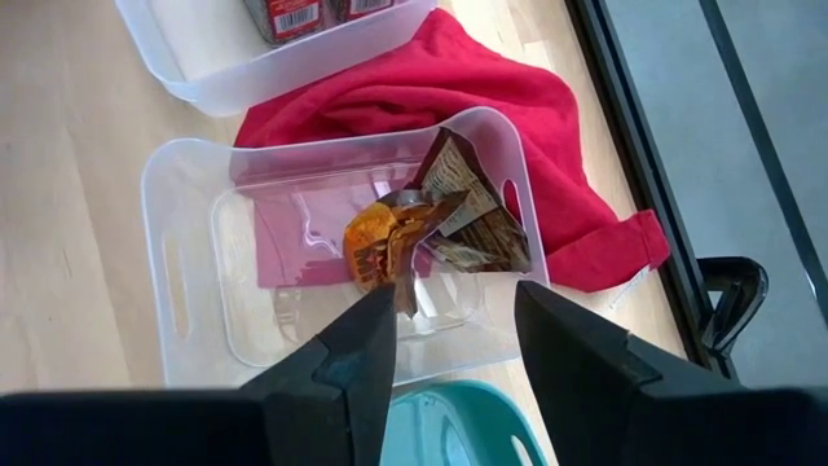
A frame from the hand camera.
- In the gripper's frame, what is the left/right and up/down move toward the teal bin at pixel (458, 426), in inches?
- 0.8 in right and 6.7 in down
- How far forward of the tool tip is the red cloth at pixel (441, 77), along the tool axis, in inches?
- 7.4 in
- How far ahead of your fingertips is the teal bin, counting only the way the gripper faces, in inches?
- 4.9 in
- depth from camera for the brown-amber packet at pixel (479, 241)
In inches, please.
- 8.9 in
- What direction, left or right, puts the gripper in line with the brown-amber packet at pixel (479, 241)?
- Right
